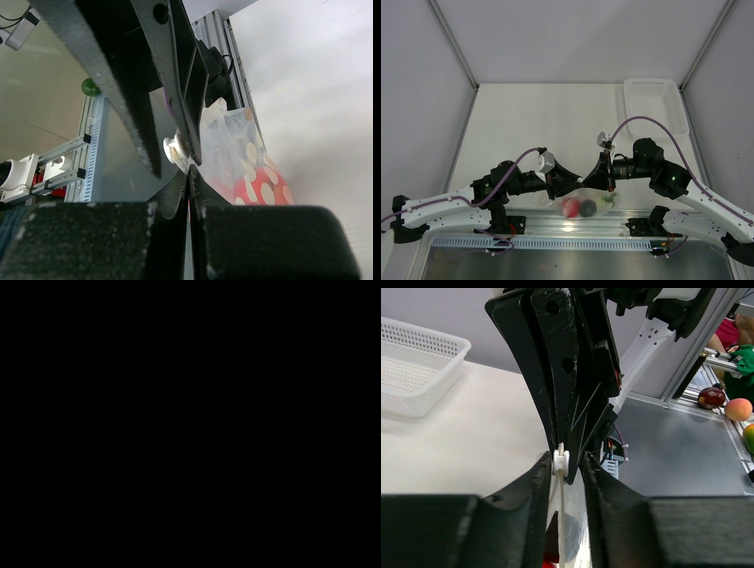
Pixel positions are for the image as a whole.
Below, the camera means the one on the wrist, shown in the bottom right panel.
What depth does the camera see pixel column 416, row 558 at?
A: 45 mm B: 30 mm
B: 30 mm
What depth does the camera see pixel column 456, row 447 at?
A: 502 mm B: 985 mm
A: 502 mm
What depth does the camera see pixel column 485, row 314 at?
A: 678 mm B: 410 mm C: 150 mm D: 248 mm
A: 678 mm
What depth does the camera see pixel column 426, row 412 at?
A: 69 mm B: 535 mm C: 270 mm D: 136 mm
B: 535 mm
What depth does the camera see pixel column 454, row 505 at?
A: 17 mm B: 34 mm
B: 34 mm
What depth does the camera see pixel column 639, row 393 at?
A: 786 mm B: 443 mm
A: 786 mm
